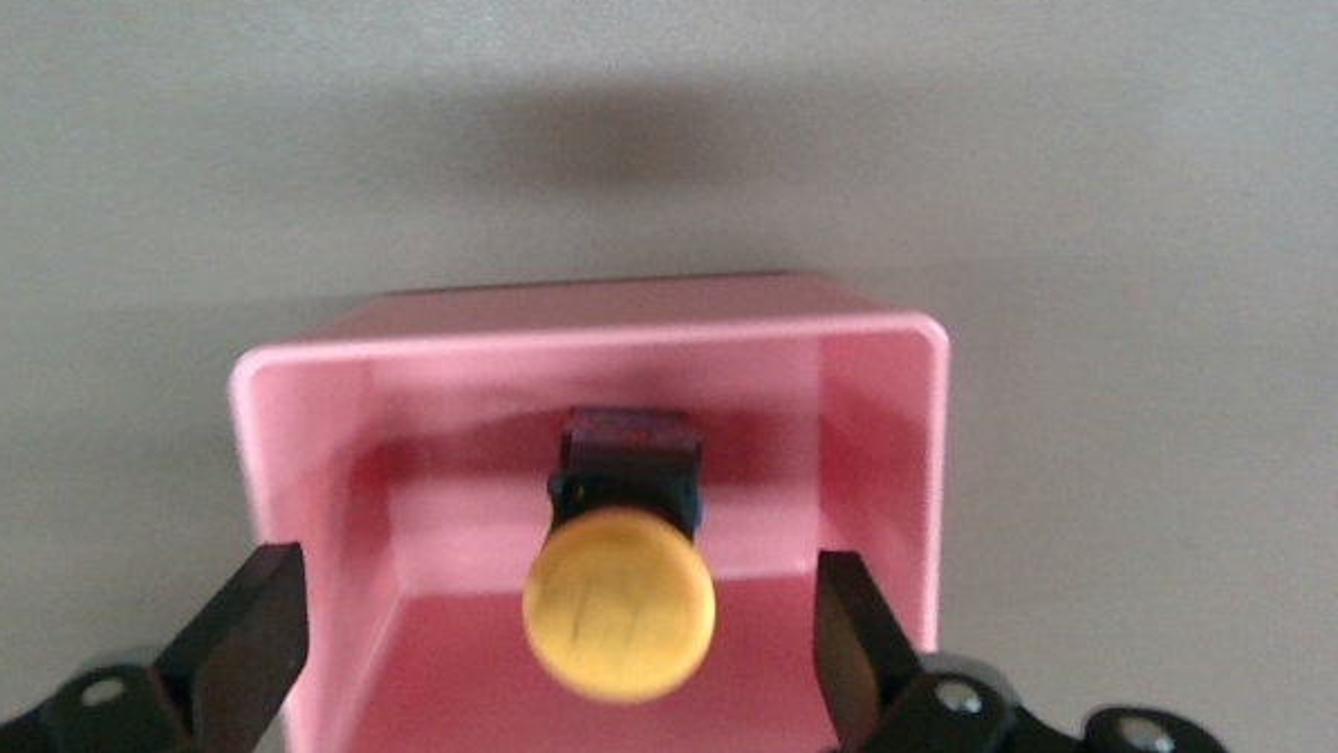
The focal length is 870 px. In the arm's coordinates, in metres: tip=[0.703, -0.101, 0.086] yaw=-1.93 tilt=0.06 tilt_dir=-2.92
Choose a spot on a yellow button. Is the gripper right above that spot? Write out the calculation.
Yellow button: at (617, 599)
Going straight down, the gripper lands at: (570, 543)
Error right in the image ≈ 0.009 m
Error up in the image ≈ -0.009 m
Image right, in the arm's axes = (cos(yaw), sin(yaw)) = (cos(-1.93), sin(-1.93)) = (-0.352, -0.936)
Image up, in the arm's axes = (-sin(yaw), cos(yaw)) = (0.936, -0.352)
Move = error right × image right + error up × image up = 0.009 × (-0.352, -0.936) + (-0.009) × (0.936, -0.352) = (-0.012, -0.005) m
Target = tip + move = (0.703, -0.101) + (-0.012, -0.005) = (0.691, -0.106) m
Distance to move = √((-0.012)² + (-0.005)²) = 0.013 m
Lined up (within 0.02 m)? 0.013 < 0.02, so yes
